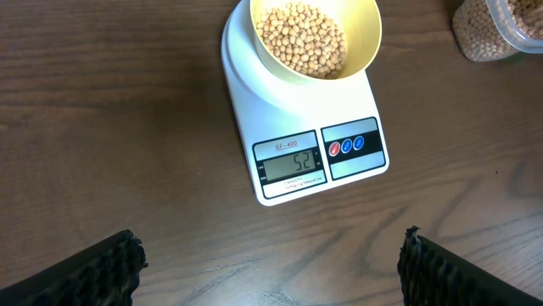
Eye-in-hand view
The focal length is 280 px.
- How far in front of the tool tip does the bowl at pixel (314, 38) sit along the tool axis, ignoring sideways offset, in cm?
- 23 centimeters.
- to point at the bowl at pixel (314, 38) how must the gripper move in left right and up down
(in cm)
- Move 4 centimeters right and 5 centimeters up to align with the bowl at pixel (314, 38).
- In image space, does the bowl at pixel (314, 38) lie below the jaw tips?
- No.
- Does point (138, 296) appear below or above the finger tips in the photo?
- Point (138, 296) appears below the finger tips in the photo.
